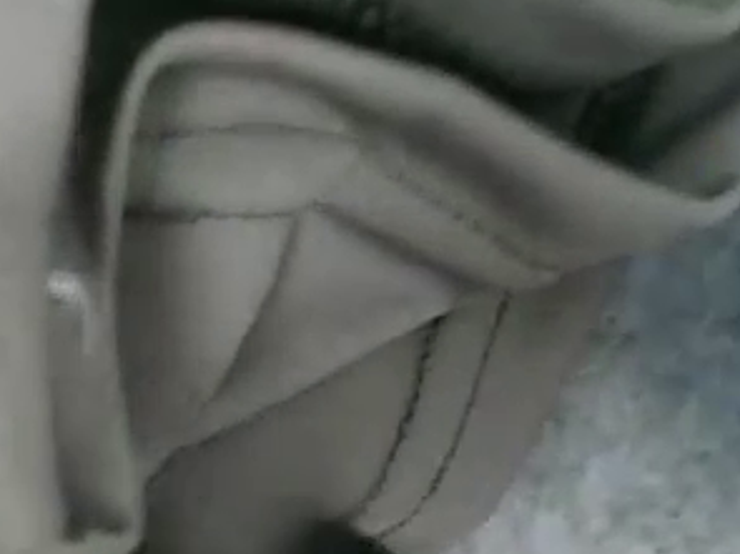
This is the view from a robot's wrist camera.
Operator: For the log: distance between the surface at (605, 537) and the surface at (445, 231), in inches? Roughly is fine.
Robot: 2 in
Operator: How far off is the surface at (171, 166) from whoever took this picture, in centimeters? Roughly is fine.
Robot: 11 cm
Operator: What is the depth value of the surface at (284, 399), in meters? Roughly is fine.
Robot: 0.12 m
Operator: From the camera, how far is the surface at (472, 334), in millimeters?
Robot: 128 mm
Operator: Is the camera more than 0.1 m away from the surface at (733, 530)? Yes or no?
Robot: yes
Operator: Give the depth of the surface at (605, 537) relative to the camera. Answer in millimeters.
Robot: 143 mm
